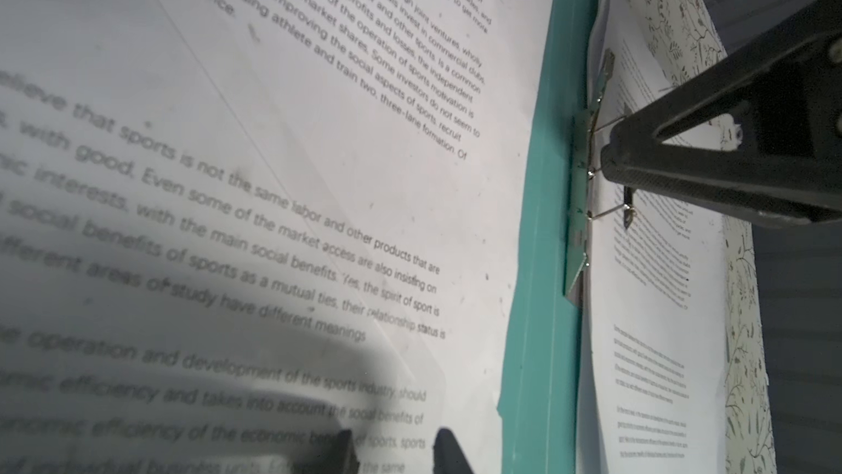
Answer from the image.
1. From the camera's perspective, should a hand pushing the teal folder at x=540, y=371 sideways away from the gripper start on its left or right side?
left
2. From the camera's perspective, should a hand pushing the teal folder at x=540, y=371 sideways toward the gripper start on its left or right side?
right
